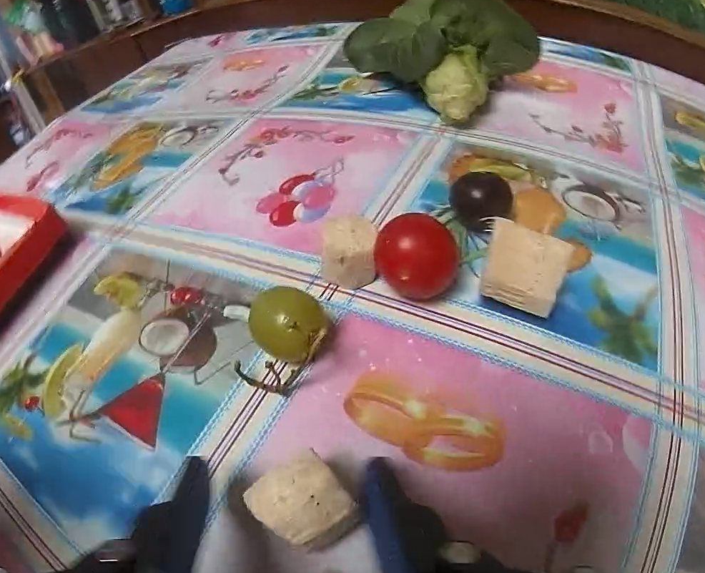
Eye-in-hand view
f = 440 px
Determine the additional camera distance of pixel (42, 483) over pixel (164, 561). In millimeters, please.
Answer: Approx. 63 mm
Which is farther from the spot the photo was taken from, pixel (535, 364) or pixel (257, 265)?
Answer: Pixel (257, 265)
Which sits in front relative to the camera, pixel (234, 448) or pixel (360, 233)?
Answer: Pixel (234, 448)
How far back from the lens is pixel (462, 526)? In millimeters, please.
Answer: Approx. 109 mm
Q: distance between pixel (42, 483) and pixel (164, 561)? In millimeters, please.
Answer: Approx. 109 mm
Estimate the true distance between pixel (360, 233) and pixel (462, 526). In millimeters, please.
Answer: Approx. 110 mm
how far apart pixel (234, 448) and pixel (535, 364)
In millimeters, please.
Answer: Approx. 107 mm
